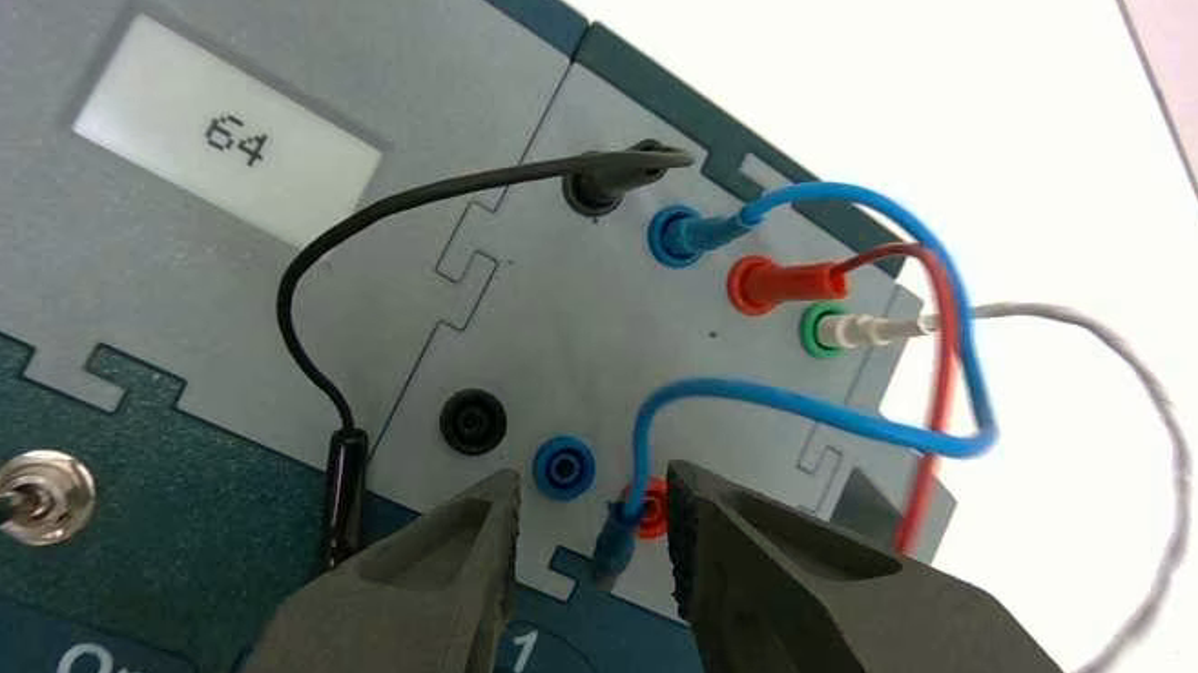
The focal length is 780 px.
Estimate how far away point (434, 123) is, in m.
0.158
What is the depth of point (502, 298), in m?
0.164
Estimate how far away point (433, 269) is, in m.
0.159
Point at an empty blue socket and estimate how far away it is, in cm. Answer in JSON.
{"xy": [564, 460], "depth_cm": 17.1}
